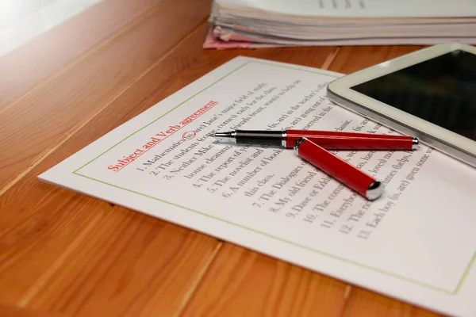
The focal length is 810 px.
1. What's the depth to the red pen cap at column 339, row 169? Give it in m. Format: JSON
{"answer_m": 0.457}
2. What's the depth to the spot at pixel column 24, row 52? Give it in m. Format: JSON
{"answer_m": 0.654}
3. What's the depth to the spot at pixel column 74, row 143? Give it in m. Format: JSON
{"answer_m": 0.514}
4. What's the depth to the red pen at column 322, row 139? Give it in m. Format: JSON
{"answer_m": 0.482}
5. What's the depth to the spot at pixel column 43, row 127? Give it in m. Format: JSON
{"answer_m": 0.536}
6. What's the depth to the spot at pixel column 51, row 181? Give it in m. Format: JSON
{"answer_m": 0.473}
